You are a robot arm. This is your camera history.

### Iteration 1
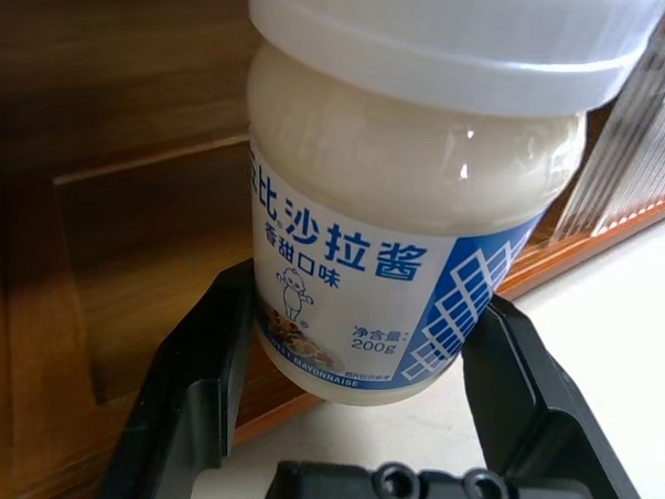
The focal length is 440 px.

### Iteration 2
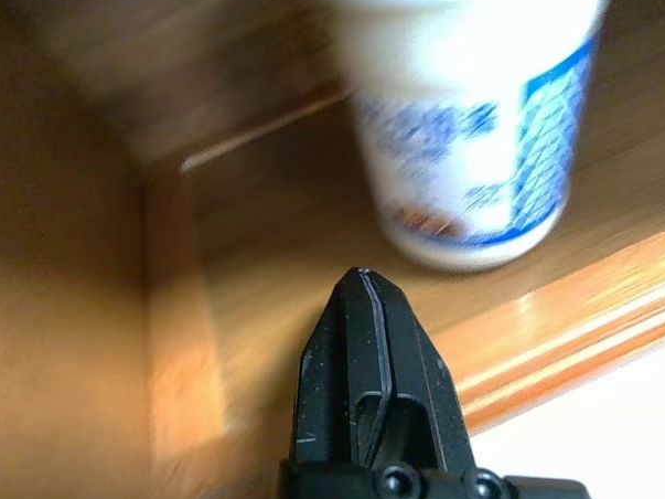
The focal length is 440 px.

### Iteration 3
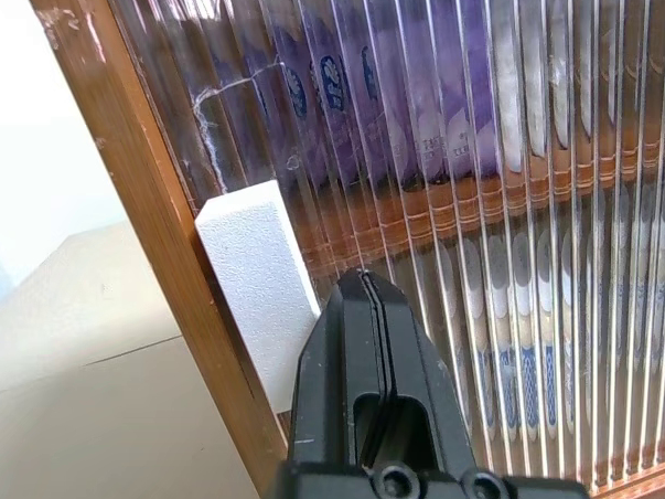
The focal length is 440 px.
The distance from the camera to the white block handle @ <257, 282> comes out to nine centimetres.
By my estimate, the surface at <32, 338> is thirty-eight centimetres from the camera.
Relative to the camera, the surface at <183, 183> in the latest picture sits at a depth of ten centimetres.
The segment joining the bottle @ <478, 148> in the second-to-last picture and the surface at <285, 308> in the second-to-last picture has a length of eight centimetres.
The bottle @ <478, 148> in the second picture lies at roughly ten centimetres from the camera.
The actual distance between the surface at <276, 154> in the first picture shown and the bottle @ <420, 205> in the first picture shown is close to two centimetres.
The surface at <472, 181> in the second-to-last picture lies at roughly eleven centimetres from the camera.
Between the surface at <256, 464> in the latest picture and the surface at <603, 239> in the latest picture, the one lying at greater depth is the surface at <603, 239> in the latest picture.
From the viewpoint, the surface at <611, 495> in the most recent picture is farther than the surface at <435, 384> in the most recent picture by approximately ten centimetres.
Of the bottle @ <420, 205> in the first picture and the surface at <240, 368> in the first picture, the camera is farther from the surface at <240, 368> in the first picture.
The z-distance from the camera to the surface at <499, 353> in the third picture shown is fourteen centimetres.
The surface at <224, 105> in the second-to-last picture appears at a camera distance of twenty-two centimetres.
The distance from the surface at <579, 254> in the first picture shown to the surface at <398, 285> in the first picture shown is fourteen centimetres.
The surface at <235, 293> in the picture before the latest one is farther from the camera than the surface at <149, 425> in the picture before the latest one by three centimetres.
